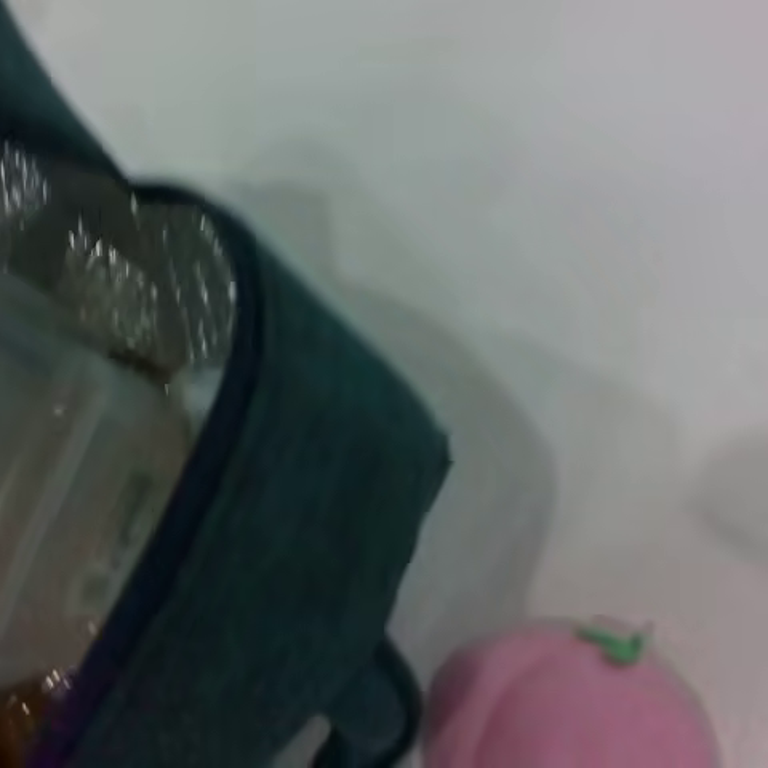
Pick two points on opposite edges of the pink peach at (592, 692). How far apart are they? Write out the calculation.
Actual span: about 6.1 cm
Opposite edges: (428, 692), (695, 692)
Apparent span = 695 - 428 = 267 px
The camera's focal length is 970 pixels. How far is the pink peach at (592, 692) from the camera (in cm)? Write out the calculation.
Distance from the camera = focal length * actual span / apparent span = 970 * 6.1 / 267 = 22.2 cm
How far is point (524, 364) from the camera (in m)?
0.289
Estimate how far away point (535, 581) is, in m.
0.260
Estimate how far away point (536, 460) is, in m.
0.275
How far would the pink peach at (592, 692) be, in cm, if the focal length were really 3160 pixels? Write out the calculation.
Distance from the camera = focal length * actual span / apparent span = 3160 * 6.1 / 267 = 72.2 cm
